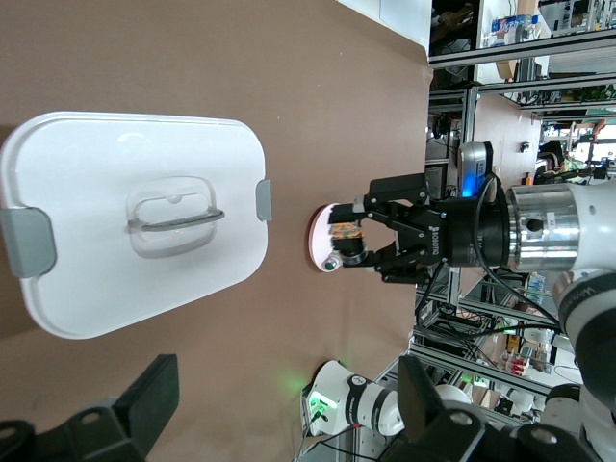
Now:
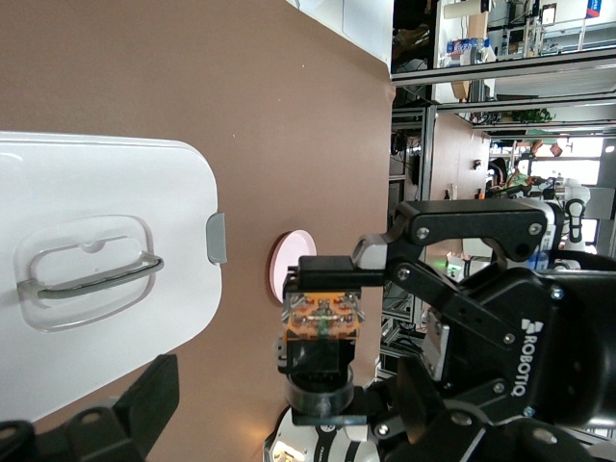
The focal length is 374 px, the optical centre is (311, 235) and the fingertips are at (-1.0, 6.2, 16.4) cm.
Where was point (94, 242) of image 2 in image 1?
[176, 195]
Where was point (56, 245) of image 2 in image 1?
[151, 196]
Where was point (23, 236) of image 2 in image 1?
[131, 188]
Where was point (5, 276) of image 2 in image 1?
[120, 215]
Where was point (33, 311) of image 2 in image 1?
[136, 242]
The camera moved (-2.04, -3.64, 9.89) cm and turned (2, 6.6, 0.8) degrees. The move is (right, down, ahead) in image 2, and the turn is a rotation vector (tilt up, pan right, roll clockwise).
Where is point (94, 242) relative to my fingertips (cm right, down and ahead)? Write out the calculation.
In image 1: (176, 195)
Lens distortion: small
With the camera's turn undone = (176, 195) rotated by (-2, -6.6, -0.8) degrees = (125, 209)
Shift in y = 209 − 242 = -33 px
Pixels from centre = 209 − 235 = -26 px
Depth = (focal length × move down − pixels from centre × move ahead) ÷ shift = (374 × (-3.64) − (-26) × 9.89) ÷ (-33) = (-1361.36 − (-257.14)) ÷ (-33) = -1104.22 ÷ (-33) = 33.5 cm
Right of the camera = (x − centre x) × depth ÷ focal length = (94 − 311) × 33.5 ÷ 374 = -19.4 cm
Down from the camera = (y − centre y) × depth ÷ focal length = (242 − 235) × 33.5 ÷ 374 = 0.6 cm
From the fingertips = (right, down, depth) − fingertips = (-19.4, 0.6, 33.5) − (-1.0, 6.2, 16.4) = (-18.4, -5.6, 17.1) cm
Between the fingers? no
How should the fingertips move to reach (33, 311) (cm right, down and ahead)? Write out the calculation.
In image 1: (136, 242)
Lens distortion: small
With the camera's turn undone = (136, 242) rotated by (-2, -6.6, -0.8) degrees = (80, 259)
Shift in y = 259 − 311 = -52 px
Pixels from centre = 259 − 235 = 24 px
Depth = (focal length × move down − pixels from centre × move ahead) ÷ shift = (374 × (-3.64) − 24 × 9.89) ÷ (-52) = (-1361.36 − 237.36) ÷ (-52) = -1598.72 ÷ (-52) = 30.7 cm
Right of the camera ≈ -23.1 cm
Down from the camera ≈ 6.4 cm
From the fingertips = (right, down, depth) − fingertips = (-23.1, 6.4, 30.7) − (-1.0, 6.2, 16.4) = (-22.1, 0.2, 14.3) cm
Between the fingers? no
